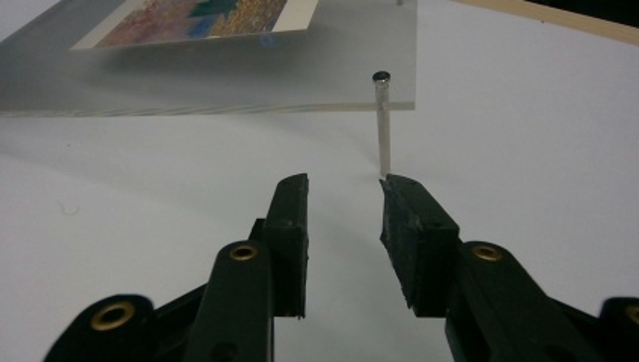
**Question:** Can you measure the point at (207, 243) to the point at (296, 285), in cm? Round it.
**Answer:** 11 cm

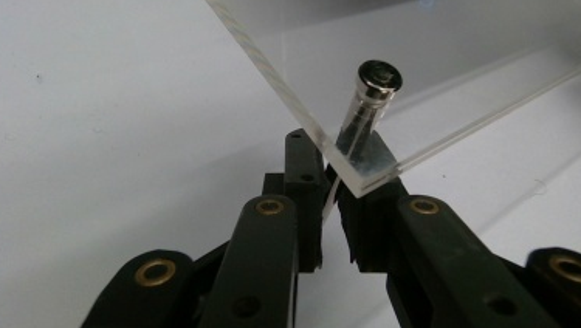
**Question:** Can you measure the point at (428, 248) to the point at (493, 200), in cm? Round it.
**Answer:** 12 cm

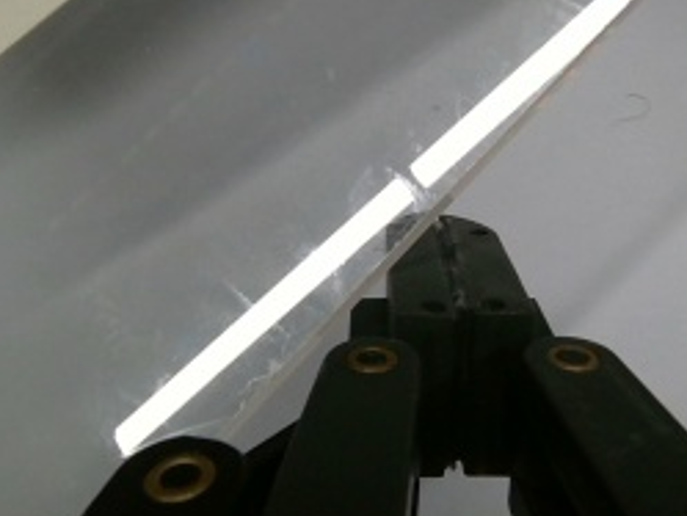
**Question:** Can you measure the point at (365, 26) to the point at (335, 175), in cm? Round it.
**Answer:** 5 cm

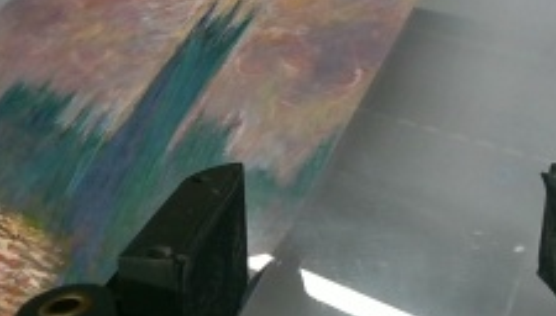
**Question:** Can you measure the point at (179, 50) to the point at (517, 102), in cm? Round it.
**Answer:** 10 cm

